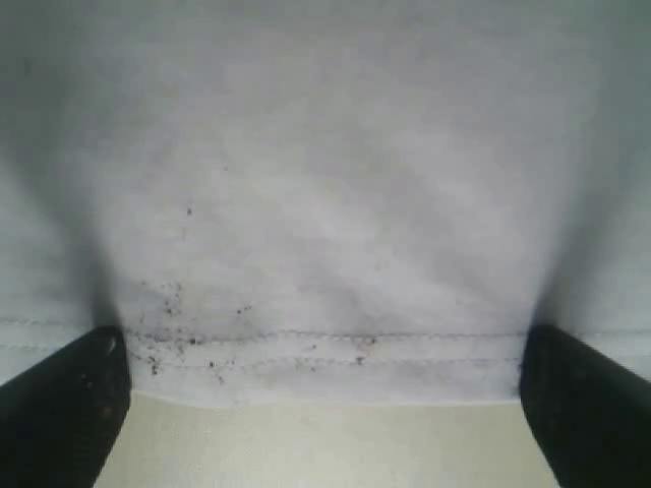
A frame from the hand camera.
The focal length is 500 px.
- direct distance the stitched hem at column 335, row 352–the point at column 609, row 20: 89mm.
- direct distance the point at column 492, row 368–the point at column 135, row 259: 87mm.
- direct distance the point at column 71, row 348–the point at column 593, row 24: 120mm.
- direct distance the point at column 44, row 472–the point at column 319, row 231: 67mm.
- viewer distance to the point at column 593, row 24: 96mm.
- the point at column 319, row 231 camera distance: 110mm.
- measured depth of the point at column 44, row 472: 87mm.
